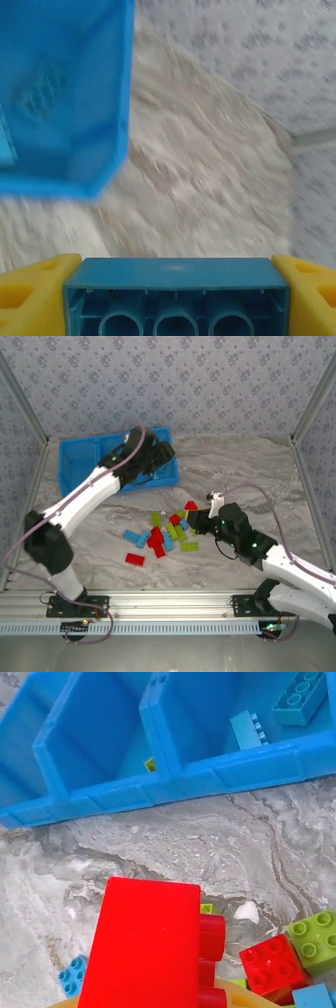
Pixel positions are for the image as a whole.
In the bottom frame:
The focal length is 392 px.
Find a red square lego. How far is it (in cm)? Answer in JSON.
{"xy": [274, 967], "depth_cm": 23.8}
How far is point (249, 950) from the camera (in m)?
0.250
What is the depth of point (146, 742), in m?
0.520
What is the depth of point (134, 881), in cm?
7.8
